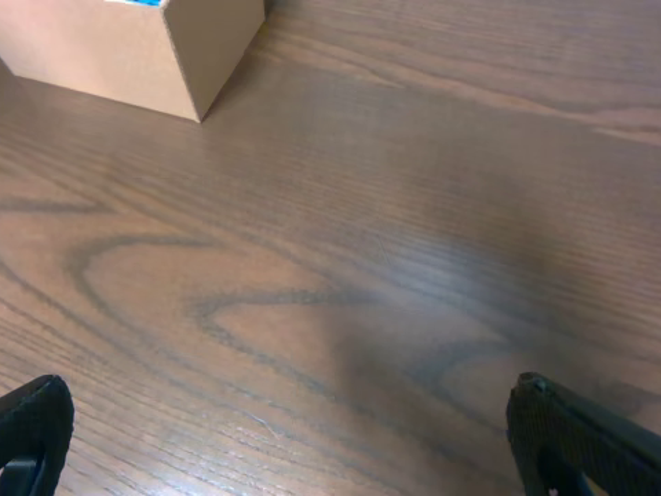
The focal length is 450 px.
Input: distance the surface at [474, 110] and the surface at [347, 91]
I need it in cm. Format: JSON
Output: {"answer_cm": 9.8}
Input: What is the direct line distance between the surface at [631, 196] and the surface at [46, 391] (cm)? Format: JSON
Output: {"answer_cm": 35.4}
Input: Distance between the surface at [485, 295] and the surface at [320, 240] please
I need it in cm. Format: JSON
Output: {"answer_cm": 10.8}
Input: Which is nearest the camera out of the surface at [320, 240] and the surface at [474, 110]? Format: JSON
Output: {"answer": "surface at [320, 240]"}
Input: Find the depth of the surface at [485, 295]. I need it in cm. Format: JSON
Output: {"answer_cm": 28.3}
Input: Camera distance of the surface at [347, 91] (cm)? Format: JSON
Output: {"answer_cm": 36.1}
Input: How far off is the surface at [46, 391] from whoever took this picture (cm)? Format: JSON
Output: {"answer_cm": 8.2}
